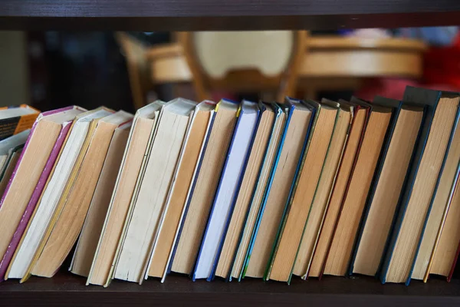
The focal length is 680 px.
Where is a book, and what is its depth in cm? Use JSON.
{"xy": [123, 193], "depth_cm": 72.9}
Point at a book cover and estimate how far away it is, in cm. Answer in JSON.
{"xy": [412, 171], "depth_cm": 73.8}
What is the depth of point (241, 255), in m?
0.74
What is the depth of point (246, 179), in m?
0.74
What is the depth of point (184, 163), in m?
0.73
